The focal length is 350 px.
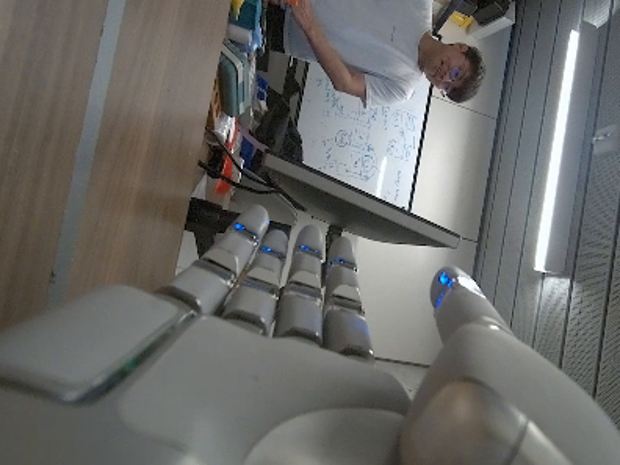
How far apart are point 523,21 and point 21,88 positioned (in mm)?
3140

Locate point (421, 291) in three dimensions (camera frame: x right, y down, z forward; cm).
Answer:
(79.7, 38.9, 232.3)

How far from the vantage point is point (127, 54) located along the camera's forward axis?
27.3 cm

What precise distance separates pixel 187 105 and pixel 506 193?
2.256 metres

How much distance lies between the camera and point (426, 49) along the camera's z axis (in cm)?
133.9

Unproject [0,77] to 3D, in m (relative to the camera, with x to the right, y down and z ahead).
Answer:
(-0.125, -0.059, 0.173)

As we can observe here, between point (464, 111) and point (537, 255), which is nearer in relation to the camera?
point (537, 255)

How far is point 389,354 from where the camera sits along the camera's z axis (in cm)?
228.9

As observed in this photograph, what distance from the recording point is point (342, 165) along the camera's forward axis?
206.3 centimetres

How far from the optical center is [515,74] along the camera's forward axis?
2361 millimetres

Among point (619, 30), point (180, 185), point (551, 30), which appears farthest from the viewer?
point (551, 30)

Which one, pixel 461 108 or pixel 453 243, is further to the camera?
pixel 461 108

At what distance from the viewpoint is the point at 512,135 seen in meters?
2.222

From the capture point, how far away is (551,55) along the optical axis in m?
2.030

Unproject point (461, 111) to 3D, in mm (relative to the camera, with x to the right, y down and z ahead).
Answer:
(1097, -800, 2393)

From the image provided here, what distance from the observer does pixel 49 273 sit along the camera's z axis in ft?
0.751

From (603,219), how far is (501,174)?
88.8cm

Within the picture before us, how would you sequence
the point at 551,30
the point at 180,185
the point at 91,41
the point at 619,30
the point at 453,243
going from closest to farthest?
1. the point at 91,41
2. the point at 180,185
3. the point at 453,243
4. the point at 619,30
5. the point at 551,30

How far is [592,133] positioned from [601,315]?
2.841 feet

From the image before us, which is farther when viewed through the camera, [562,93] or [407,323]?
[407,323]

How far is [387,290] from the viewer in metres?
2.306

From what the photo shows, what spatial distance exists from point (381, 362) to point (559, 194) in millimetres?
1422

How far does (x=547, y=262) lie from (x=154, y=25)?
1823mm
